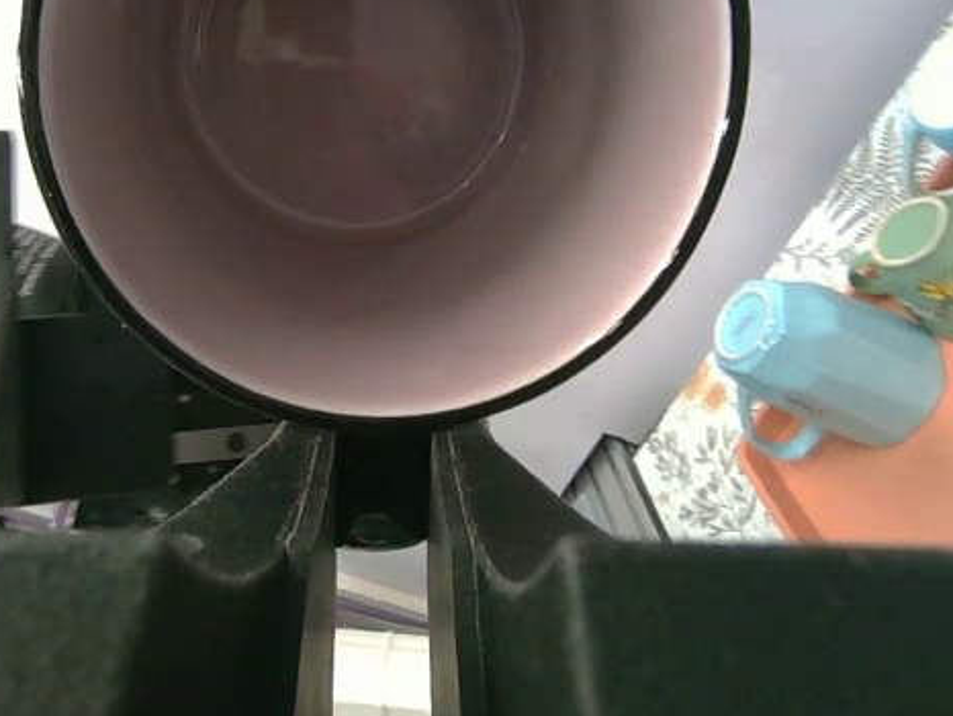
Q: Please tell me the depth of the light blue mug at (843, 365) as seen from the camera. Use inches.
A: 17.7 in
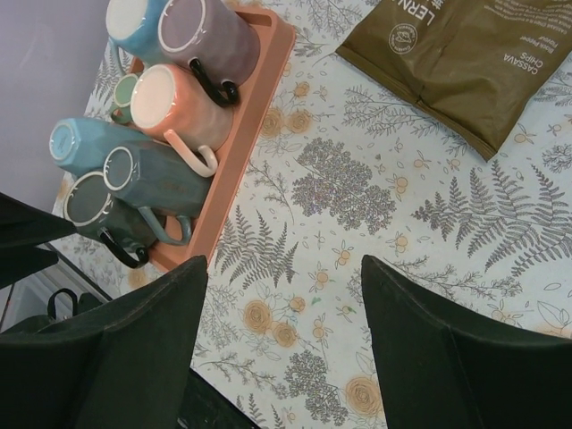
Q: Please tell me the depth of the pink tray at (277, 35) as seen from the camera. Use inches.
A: 15.9 in
